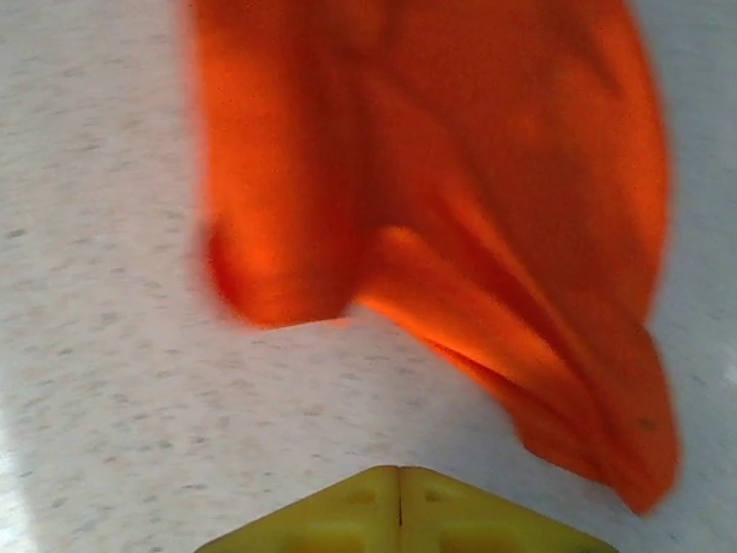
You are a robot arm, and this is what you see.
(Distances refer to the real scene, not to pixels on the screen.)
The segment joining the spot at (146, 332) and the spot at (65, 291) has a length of four centimetres.
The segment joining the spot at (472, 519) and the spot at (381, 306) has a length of twenty-four centimetres.
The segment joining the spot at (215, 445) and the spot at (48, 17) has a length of twenty-four centimetres.
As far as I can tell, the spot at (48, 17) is thirty centimetres from the camera.
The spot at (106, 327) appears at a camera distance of twenty-seven centimetres.
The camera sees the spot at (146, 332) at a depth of twenty-eight centimetres.
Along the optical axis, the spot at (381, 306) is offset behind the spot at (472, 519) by twenty-three centimetres.
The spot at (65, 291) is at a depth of twenty-seven centimetres.
